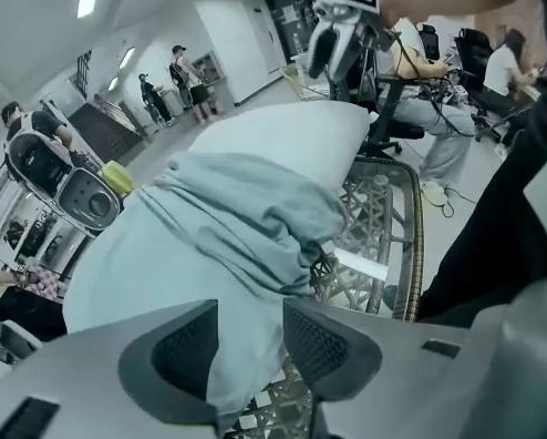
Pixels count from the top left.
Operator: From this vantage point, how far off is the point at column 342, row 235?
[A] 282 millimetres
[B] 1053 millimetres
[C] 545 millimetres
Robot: [A] 282 millimetres
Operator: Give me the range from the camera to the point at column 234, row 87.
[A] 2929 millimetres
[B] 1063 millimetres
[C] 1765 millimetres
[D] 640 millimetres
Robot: [A] 2929 millimetres
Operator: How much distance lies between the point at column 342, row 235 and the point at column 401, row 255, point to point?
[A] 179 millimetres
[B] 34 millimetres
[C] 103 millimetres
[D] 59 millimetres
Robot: [C] 103 millimetres
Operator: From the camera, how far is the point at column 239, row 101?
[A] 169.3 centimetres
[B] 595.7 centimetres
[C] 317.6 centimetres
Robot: [C] 317.6 centimetres
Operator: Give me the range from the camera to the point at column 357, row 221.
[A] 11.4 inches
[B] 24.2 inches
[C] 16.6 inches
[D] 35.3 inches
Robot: [A] 11.4 inches
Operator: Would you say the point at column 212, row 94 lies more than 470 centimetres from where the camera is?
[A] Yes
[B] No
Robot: [B] No
